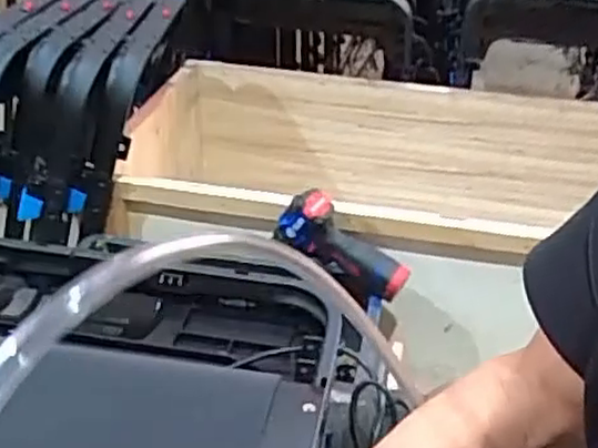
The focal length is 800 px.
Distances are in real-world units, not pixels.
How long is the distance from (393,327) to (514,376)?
32.69 inches

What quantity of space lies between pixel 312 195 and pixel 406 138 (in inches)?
27.74

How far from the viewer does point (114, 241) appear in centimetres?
126.7

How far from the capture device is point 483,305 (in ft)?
4.094

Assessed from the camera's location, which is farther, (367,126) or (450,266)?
(367,126)

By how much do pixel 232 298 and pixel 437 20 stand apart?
4.078 feet

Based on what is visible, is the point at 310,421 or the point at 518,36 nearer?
the point at 310,421

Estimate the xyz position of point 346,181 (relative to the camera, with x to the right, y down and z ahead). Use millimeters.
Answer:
(111, -99, 1847)

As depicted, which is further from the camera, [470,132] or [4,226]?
[470,132]

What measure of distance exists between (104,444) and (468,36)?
124.1cm

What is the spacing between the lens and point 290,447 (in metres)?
0.667

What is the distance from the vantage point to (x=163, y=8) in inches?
54.75

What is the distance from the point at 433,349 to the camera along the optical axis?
4.168ft

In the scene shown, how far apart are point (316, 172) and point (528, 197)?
490mm

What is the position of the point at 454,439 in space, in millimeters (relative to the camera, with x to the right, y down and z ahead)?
(81, 113, 414)

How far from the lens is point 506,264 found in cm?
122.3

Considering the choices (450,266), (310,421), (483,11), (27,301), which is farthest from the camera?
(483,11)

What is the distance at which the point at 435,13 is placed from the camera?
1.952 metres

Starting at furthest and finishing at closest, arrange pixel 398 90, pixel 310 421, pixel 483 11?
pixel 398 90, pixel 483 11, pixel 310 421

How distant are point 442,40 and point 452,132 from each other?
0.257 meters

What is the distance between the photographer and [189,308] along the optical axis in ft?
2.929

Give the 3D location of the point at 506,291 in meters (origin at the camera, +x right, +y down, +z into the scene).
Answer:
(0.325, 0.105, 1.239)

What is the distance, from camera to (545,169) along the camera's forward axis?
179.5 cm
